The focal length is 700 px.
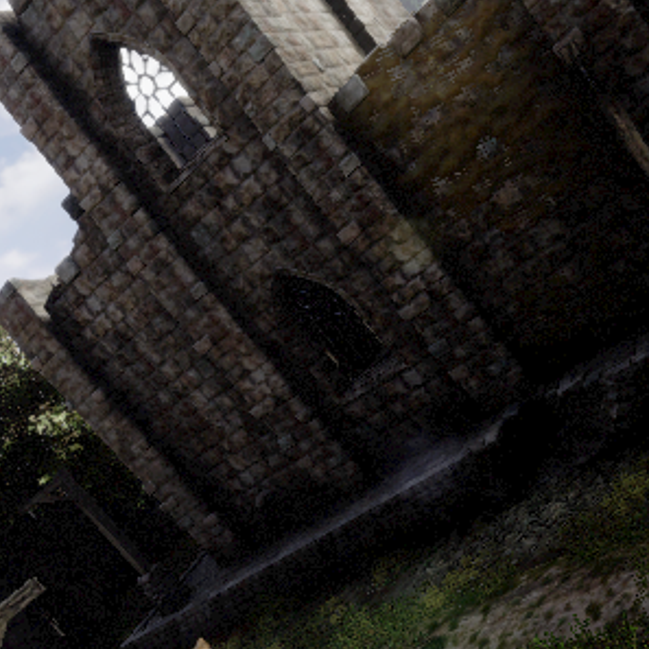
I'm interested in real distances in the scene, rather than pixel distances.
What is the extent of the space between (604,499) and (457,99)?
7.41 metres

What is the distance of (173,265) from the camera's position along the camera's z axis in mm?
16093

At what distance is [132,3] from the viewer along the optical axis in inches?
575

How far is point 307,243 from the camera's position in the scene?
14.9 metres

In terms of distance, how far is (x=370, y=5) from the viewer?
66.3ft

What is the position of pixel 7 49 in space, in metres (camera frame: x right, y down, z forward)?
(-6.52, -5.79, 15.91)

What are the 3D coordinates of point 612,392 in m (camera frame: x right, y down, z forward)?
(4.98, 1.16, 11.42)

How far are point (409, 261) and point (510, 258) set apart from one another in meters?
1.97

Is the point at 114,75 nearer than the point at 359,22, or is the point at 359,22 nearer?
the point at 114,75

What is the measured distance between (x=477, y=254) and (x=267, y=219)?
4.53 m

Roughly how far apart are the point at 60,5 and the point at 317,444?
35.2ft

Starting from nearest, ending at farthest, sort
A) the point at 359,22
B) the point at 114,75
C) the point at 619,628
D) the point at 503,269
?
1. the point at 619,628
2. the point at 503,269
3. the point at 114,75
4. the point at 359,22

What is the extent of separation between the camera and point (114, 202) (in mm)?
16145

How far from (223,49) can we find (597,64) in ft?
22.8

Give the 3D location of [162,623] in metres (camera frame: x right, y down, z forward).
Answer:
(-4.04, 7.75, 18.66)

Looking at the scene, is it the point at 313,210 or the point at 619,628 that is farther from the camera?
the point at 313,210

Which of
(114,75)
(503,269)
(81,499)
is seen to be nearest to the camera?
(503,269)

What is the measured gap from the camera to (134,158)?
1592 cm

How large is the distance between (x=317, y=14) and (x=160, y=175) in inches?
211

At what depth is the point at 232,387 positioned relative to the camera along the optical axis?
17220mm

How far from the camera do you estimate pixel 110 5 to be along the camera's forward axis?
14.8 metres

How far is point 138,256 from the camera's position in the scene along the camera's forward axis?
1640 cm
